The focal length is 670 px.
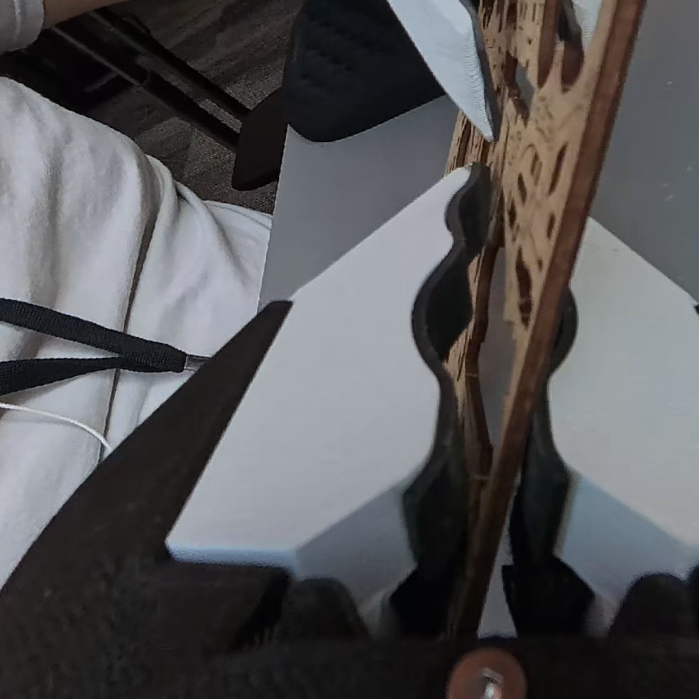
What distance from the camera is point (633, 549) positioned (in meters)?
0.066

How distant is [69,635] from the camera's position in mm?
70

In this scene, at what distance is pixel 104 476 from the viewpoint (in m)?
0.082

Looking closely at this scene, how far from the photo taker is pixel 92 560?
0.075 metres

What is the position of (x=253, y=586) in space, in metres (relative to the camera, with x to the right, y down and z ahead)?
(-0.007, 0.021, 0.070)

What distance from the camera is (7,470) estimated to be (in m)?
0.319

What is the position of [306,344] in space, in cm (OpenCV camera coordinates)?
(-0.4, -0.2, 9.3)

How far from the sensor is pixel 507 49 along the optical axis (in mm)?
125

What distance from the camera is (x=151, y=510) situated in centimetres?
7.8

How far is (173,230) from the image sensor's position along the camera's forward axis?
1.308 ft

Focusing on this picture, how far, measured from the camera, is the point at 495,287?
0.452 feet
